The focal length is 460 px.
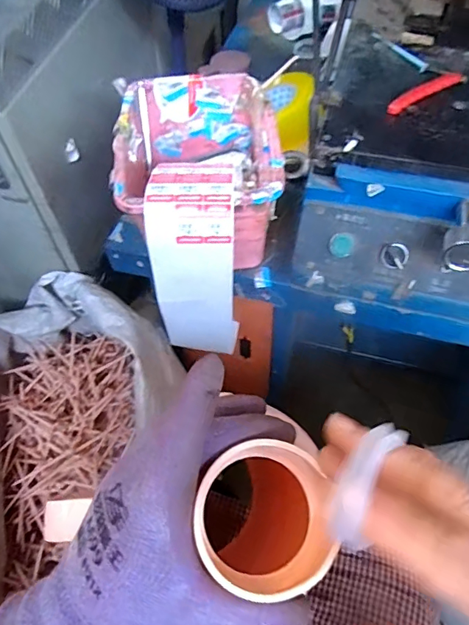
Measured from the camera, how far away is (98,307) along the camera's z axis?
2.360ft

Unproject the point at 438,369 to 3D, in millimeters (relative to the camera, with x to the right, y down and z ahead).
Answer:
(405, 113, 923)

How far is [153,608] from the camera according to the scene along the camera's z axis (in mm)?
213

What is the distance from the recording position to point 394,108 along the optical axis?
19.64 inches

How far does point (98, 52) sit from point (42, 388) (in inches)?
21.91

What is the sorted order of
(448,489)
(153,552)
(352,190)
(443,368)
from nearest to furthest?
(448,489) → (153,552) → (352,190) → (443,368)

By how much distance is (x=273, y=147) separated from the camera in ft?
1.659

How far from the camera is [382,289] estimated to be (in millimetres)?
536

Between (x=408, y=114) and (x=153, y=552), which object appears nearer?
(x=153, y=552)

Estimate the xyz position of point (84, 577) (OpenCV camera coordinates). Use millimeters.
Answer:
(-70, 124, 217)

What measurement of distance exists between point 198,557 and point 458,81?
1.764 ft

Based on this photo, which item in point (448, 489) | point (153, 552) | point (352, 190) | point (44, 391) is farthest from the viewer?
point (44, 391)

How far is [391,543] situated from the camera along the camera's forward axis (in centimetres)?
14.0

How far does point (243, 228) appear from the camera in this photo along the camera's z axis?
0.514 m

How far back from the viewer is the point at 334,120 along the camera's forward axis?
1.652ft

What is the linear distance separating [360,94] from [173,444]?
18.09 inches

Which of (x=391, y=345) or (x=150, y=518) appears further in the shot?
(x=391, y=345)

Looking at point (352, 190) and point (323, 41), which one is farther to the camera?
point (323, 41)

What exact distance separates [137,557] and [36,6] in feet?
1.908

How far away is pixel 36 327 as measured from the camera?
790 mm

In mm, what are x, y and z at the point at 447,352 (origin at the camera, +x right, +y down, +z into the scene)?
(414, 77, 898)

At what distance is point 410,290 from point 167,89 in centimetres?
37.5

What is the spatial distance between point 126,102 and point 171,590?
50.1 centimetres
